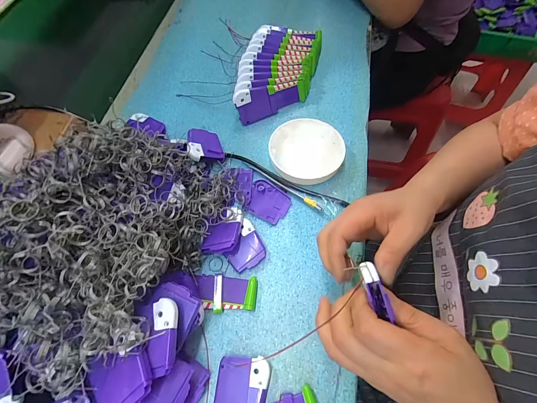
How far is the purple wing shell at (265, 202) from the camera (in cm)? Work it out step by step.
Opposite edges: (251, 188), (288, 211)
Actual size ≈ 6.0 cm
Size in the image = √((288 − 251)² + (211 − 188)²) = 44 px
Focal length ≈ 270 px
Distance from the camera = focal length × actual size ÷ size in the image = 270 × 6.0 ÷ 44 = 36.8 cm
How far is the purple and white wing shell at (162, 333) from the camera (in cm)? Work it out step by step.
Opposite edges: (164, 297), (159, 377)
Actual size ≈ 7.2 cm
Size in the image = √((164 − 159)² + (377 − 297)²) = 80 px
Distance from the camera = focal length × actual size ÷ size in the image = 270 × 7.2 ÷ 80 = 24.3 cm
